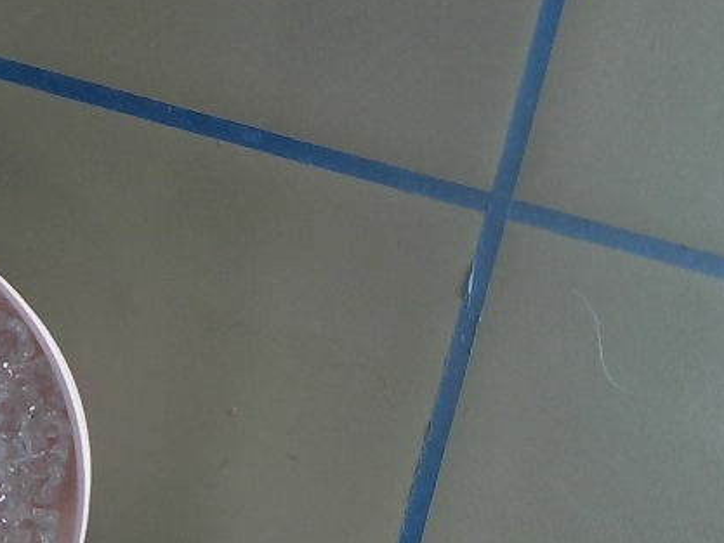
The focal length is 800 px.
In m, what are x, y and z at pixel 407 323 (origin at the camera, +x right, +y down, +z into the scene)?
(0.021, 0.024, 0.376)

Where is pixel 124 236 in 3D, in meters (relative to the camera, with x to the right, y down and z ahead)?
(-0.110, -0.016, 0.365)

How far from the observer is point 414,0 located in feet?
1.270

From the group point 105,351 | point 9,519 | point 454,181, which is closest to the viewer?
point 9,519

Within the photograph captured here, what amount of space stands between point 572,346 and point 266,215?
0.508ft

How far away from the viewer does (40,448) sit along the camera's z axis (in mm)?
319

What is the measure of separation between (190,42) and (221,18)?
19 mm

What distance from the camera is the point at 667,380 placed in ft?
1.271

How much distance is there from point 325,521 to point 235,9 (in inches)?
9.55

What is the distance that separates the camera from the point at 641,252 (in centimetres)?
39.0

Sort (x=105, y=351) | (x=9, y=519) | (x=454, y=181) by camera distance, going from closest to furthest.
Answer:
(x=9, y=519) → (x=105, y=351) → (x=454, y=181)

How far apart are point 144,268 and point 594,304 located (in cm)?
21.0

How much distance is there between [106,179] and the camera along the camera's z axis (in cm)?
36.6

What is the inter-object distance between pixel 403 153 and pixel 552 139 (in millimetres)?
71

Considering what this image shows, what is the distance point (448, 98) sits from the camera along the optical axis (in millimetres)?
386

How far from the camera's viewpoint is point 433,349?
0.377 m

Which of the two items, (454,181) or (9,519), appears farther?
(454,181)

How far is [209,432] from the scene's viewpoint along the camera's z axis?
14.29 inches

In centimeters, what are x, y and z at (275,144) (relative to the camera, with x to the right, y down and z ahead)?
(-4.1, -5.9, 37.6)

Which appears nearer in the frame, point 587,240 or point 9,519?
point 9,519

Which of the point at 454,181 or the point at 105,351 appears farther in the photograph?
the point at 454,181

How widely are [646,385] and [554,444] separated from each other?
0.051m

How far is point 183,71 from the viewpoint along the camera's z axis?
1.226 ft
